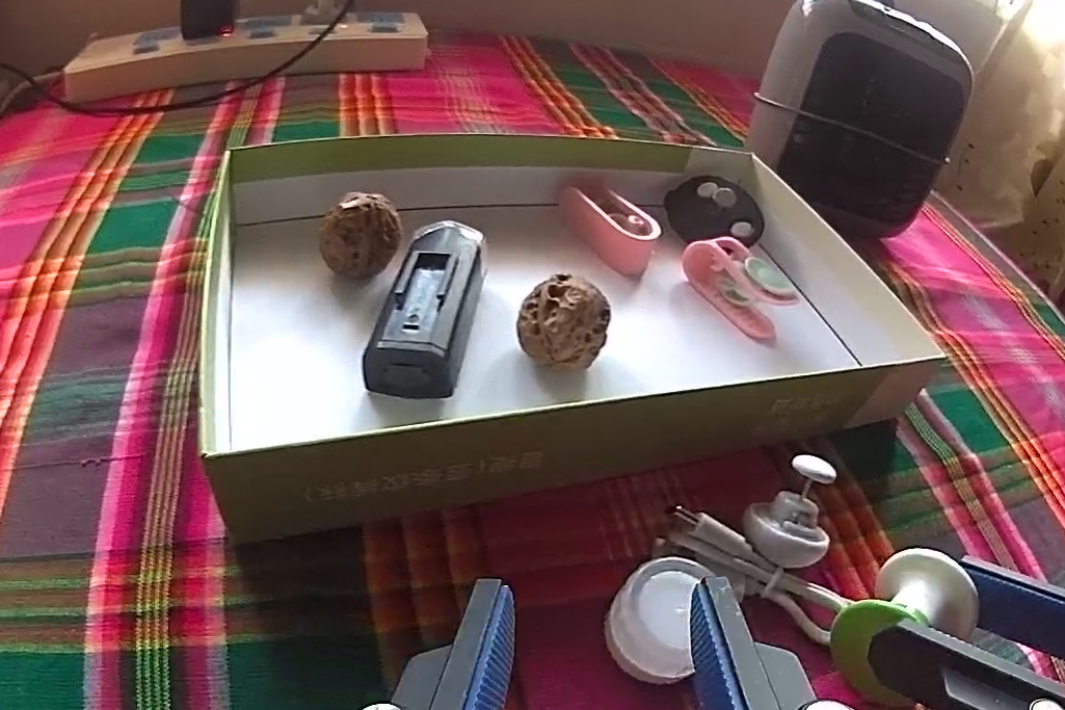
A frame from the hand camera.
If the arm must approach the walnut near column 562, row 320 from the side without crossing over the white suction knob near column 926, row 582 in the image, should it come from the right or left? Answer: left
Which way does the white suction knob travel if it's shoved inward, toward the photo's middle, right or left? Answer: left
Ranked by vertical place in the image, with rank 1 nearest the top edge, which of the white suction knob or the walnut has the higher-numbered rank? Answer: the white suction knob
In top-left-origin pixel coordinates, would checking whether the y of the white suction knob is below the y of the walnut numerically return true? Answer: no
